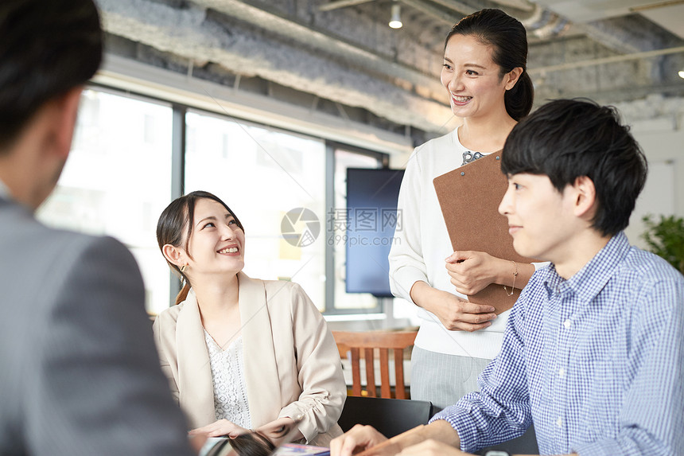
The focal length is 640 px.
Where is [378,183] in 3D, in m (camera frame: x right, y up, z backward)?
(0.13, 0.16, -2.23)

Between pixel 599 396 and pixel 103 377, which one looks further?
pixel 599 396

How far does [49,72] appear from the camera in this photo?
1.37 ft

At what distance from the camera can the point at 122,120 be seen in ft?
11.2

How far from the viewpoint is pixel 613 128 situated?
92 cm

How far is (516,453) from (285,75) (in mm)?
3283

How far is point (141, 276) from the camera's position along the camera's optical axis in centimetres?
41

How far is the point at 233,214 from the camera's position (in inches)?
71.4

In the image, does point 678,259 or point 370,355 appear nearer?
point 370,355

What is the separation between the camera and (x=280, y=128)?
205cm

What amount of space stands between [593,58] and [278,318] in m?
5.29

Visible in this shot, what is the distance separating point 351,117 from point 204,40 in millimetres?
1812

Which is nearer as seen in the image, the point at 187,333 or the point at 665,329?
the point at 665,329

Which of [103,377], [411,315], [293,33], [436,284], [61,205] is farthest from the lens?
[411,315]

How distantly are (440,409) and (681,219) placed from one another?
16.8ft

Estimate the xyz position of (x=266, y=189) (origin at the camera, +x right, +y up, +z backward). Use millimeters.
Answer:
(-198, 103, -1677)

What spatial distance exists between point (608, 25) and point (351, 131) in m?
2.47

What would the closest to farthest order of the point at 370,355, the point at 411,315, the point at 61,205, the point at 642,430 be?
the point at 642,430 → the point at 370,355 → the point at 61,205 → the point at 411,315

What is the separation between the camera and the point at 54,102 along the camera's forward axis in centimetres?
43

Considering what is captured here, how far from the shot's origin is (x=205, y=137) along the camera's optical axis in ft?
6.50

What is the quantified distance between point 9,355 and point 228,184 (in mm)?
1481

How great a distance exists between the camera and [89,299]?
36 centimetres

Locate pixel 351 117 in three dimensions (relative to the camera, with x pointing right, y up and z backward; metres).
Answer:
(0.08, 0.89, -5.11)
